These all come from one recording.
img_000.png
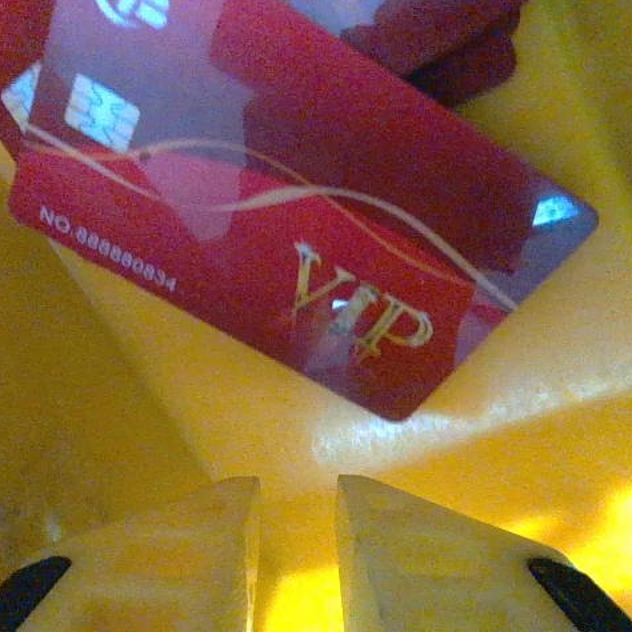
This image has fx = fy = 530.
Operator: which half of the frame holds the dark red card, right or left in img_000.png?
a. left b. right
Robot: a
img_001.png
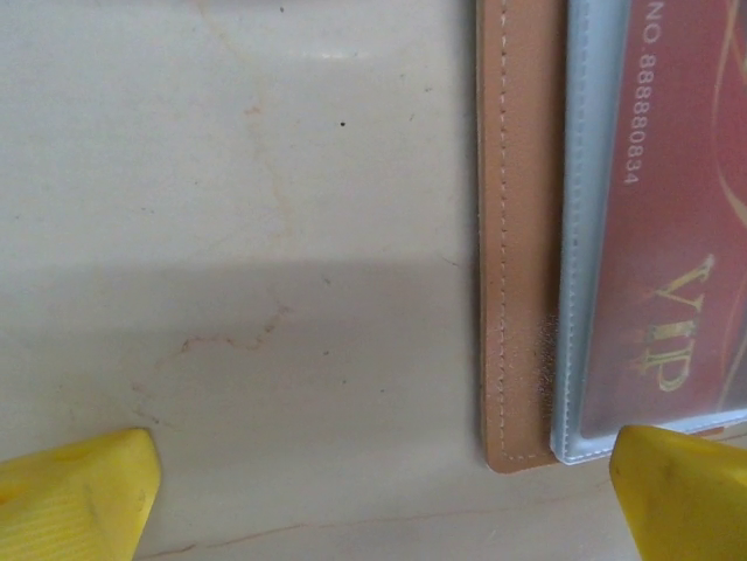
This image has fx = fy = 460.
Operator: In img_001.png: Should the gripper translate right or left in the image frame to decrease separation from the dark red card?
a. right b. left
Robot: a
